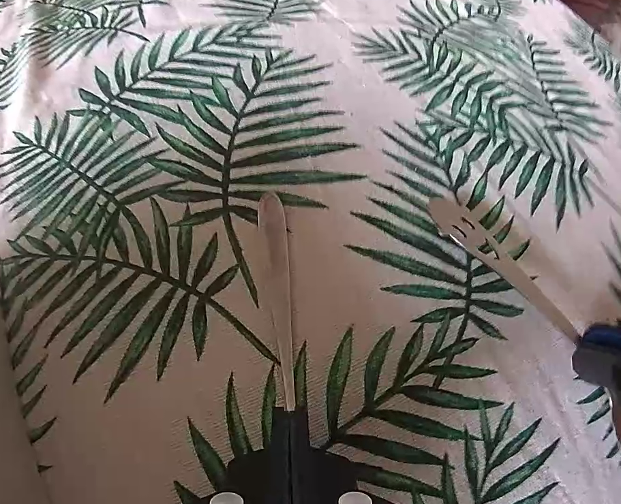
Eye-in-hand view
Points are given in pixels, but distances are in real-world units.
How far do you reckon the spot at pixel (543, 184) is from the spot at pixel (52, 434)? approx 24 cm
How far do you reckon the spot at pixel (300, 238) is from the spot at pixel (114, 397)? approx 9 cm
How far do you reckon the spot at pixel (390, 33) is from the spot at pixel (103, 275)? approx 22 cm
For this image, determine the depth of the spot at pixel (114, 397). Roughly 13 cm from the viewpoint.
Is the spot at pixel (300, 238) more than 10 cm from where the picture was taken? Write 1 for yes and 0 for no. 1
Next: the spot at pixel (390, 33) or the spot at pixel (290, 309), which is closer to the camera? The spot at pixel (290, 309) is nearer the lens.
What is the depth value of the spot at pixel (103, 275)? Approximately 15 cm.
